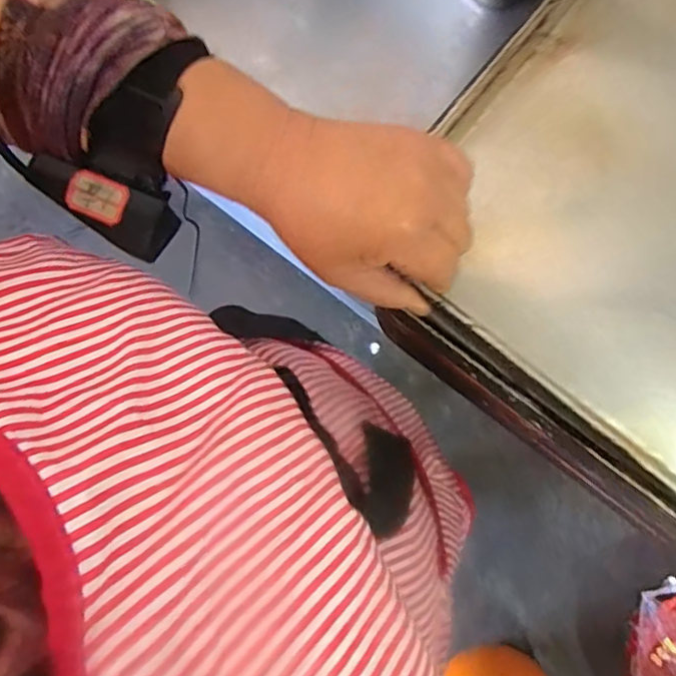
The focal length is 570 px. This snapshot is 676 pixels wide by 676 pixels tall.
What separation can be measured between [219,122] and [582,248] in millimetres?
225

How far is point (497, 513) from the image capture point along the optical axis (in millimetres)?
1316

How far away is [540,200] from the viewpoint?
0.335m

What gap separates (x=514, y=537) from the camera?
130.2cm

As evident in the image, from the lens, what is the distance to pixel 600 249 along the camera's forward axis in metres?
0.336

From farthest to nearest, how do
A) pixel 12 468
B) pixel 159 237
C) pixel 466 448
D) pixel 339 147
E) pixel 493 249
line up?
pixel 466 448 → pixel 493 249 → pixel 159 237 → pixel 339 147 → pixel 12 468

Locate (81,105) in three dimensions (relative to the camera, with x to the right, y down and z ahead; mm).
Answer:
(-112, -104, 242)

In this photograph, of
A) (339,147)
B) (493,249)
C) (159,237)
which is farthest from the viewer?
(493,249)

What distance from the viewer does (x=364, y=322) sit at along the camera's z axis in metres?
1.347

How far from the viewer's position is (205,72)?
0.251 m

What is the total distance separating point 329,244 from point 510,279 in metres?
0.132

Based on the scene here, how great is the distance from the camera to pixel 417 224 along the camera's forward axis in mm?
241

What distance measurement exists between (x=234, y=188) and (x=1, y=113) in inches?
4.41

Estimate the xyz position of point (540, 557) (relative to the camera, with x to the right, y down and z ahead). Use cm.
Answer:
(43.2, 44.5, 127.9)

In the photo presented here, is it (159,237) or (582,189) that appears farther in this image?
(582,189)

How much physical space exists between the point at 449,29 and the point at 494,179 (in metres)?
0.362

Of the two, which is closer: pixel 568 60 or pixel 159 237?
pixel 159 237

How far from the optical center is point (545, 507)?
4.208ft

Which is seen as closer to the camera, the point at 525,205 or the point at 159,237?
the point at 159,237

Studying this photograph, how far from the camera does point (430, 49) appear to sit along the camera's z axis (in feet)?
1.987

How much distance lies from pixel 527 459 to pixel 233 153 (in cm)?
119.9

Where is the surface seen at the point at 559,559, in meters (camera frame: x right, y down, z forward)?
(0.468, 0.444, 1.265)

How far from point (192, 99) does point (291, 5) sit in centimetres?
48.6
